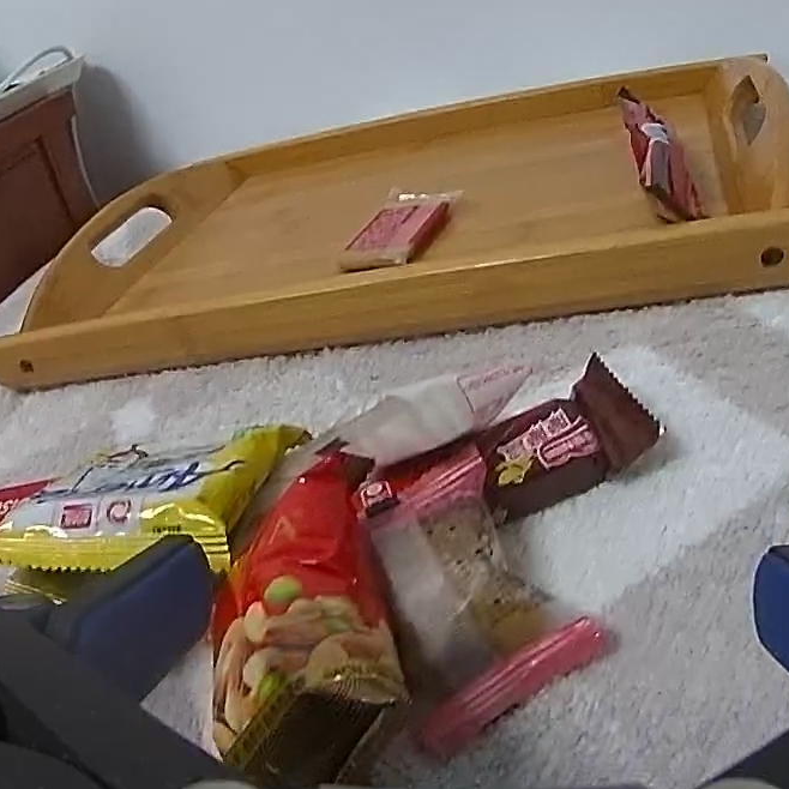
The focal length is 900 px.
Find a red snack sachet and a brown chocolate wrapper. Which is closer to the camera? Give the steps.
Red snack sachet: at (663, 175), depth ~ 32.6 cm
Brown chocolate wrapper: at (550, 452), depth ~ 23.5 cm
Compare the depths: 23.5 < 32.6
Closer to the camera: brown chocolate wrapper
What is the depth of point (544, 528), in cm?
23.3
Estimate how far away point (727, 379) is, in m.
0.27
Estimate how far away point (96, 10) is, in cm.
77.1
